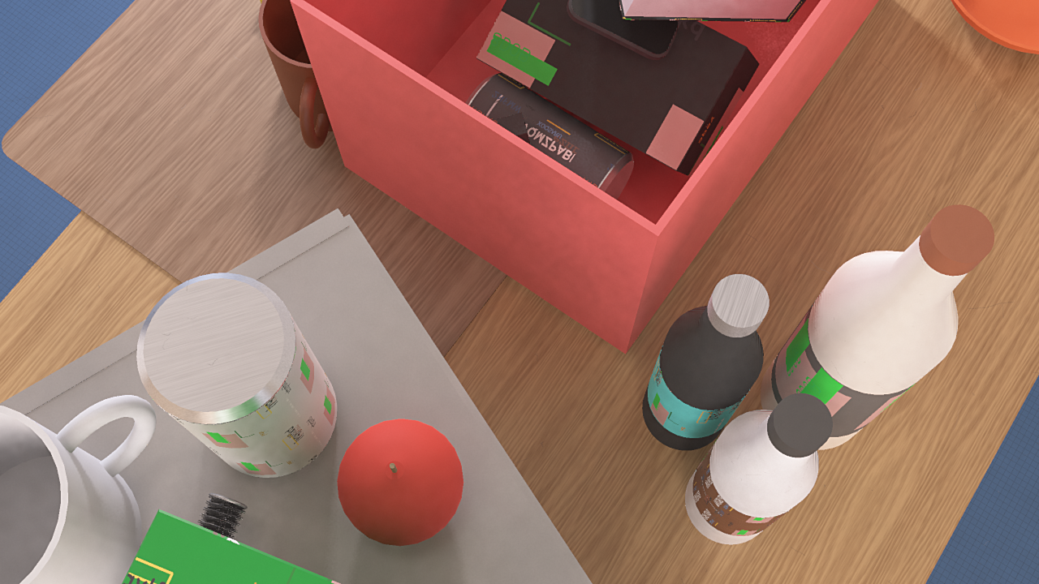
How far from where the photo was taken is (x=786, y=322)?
849mm

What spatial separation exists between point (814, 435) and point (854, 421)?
0.543ft

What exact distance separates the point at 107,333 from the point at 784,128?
0.529 metres

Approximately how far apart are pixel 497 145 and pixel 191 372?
0.845 ft

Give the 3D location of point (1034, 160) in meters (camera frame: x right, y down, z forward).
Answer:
(0.397, -0.102, 0.893)

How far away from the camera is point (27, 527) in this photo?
570 mm

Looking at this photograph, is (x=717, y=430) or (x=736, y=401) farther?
(x=717, y=430)

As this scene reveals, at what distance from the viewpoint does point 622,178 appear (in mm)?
840

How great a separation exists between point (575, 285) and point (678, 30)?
0.190 m

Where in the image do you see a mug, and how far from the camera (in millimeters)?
[88,498], 504 millimeters

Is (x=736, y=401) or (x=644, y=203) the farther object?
(x=644, y=203)

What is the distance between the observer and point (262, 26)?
825 mm

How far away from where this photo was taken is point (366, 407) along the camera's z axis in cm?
59.4

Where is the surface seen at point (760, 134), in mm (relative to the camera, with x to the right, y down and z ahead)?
(159, -105, 767)

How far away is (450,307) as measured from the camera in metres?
0.852

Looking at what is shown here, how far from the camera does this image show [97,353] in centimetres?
60.5

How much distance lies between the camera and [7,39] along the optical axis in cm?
177.6

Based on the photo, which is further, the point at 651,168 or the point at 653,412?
the point at 651,168
